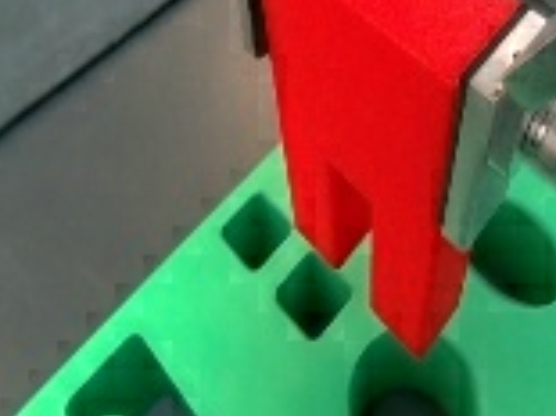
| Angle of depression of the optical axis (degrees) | 52 |
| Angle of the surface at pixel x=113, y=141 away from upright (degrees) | 90 |
